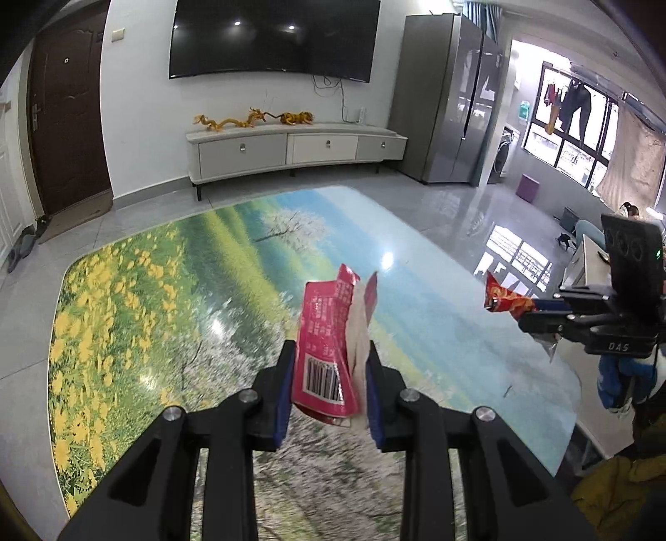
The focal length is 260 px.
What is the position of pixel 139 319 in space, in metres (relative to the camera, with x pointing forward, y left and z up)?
(0.222, 0.209, -0.043)

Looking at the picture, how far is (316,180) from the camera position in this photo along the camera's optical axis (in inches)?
70.39

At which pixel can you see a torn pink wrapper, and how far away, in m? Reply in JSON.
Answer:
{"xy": [327, 346], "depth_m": 0.105}

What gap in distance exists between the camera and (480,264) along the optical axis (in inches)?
49.06

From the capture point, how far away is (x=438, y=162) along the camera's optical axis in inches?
78.66

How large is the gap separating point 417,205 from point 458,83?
1.235 meters

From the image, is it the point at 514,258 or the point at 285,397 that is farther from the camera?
the point at 514,258

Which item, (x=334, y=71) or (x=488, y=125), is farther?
(x=488, y=125)

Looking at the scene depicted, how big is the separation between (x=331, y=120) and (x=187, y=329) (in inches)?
83.86

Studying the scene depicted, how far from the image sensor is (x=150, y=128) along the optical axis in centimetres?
112.2

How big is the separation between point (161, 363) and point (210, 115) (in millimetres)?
1748

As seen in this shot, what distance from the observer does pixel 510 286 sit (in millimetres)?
1139

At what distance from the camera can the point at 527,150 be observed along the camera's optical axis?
2627 millimetres

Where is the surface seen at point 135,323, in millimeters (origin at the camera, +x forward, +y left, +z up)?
(216, 211, -47)

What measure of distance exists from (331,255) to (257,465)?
0.860 ft

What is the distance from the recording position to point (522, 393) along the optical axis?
20.3 cm

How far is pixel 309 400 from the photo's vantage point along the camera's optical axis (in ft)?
0.304

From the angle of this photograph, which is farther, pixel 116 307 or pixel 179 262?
pixel 179 262
